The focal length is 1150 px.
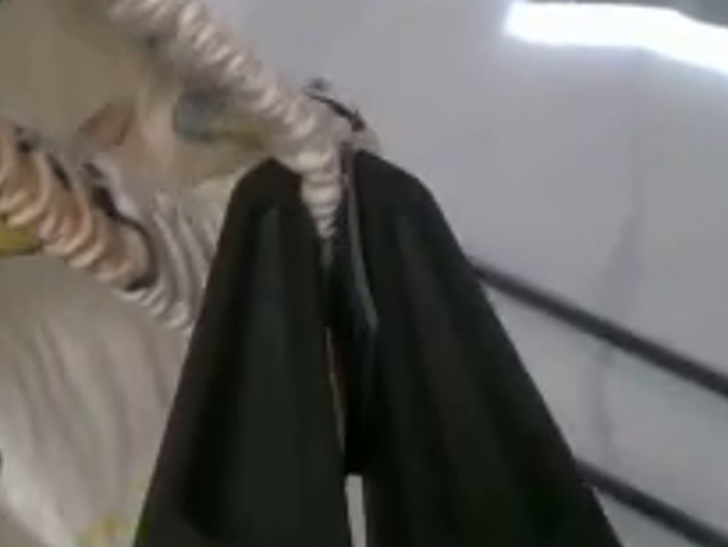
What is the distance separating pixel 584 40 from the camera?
1338 mm

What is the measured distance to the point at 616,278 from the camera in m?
1.19

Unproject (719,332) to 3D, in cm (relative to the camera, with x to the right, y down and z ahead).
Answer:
(33.3, 5.3, 115.7)

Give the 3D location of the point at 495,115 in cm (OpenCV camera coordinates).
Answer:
(13.9, -17.7, 130.2)

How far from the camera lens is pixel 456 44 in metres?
1.35

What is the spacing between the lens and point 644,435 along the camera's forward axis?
1113 mm

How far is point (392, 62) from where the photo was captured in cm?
134.5

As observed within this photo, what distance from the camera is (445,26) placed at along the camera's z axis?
1.36 metres

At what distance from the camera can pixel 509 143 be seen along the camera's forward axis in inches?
50.45

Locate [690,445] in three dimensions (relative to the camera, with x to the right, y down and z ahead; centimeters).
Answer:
(29.1, 15.4, 110.4)

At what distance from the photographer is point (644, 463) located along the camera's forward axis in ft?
3.61

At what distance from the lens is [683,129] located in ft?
4.17
